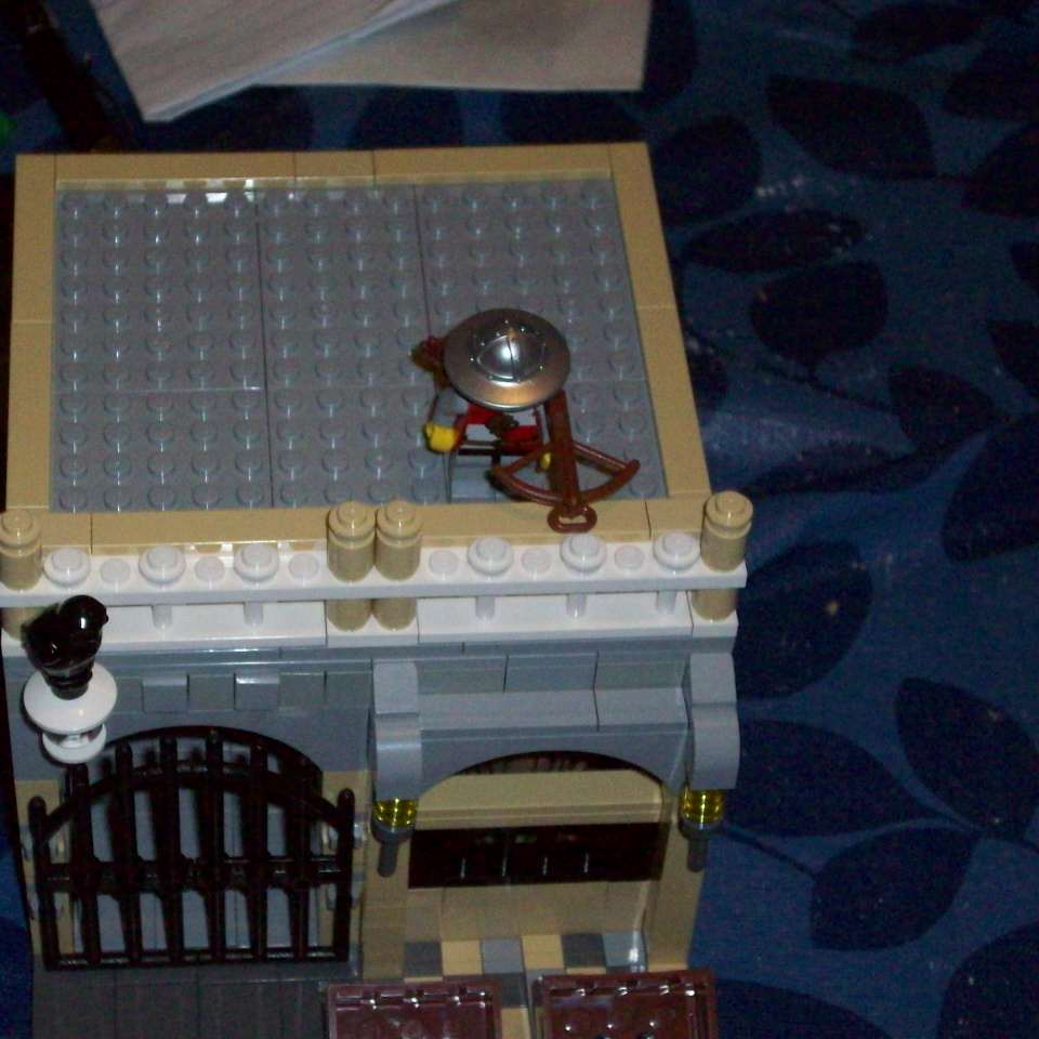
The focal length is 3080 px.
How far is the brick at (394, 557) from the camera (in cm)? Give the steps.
Opposite edges: (400, 501), (396, 630)
Actual span ≈ 2.2 cm
Span in the image = √((400 − 396)² + (630 − 501)²) = 129 px
Distance from the camera = focal length × actual span / span in the image = 3080 × 2.2 / 129 = 52.5 cm
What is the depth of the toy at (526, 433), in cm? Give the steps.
Opposite edges: (456, 323), (581, 533)
Actual span ≈ 4.3 cm
Span in the image = √((581 − 456)² + (533 − 323)²) = 244 px
Distance from the camera = focal length × actual span / span in the image = 3080 × 4.3 / 244 = 54.3 cm
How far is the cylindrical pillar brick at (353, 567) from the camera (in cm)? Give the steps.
Opposite edges: (351, 502), (349, 631)
Actual span ≈ 2.2 cm
Span in the image = √((351 − 349)² + (631 − 502)²) = 129 px
Distance from the camera = focal length × actual span / span in the image = 3080 × 2.2 / 129 = 52.5 cm
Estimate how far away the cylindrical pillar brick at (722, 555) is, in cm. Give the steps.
Opposite edges: (732, 490), (713, 620)
Actual span ≈ 2.3 cm
Span in the image = √((732 − 713)² + (620 − 490)²) = 131 px
Distance from the camera = focal length × actual span / span in the image = 3080 × 2.3 / 131 = 54.1 cm
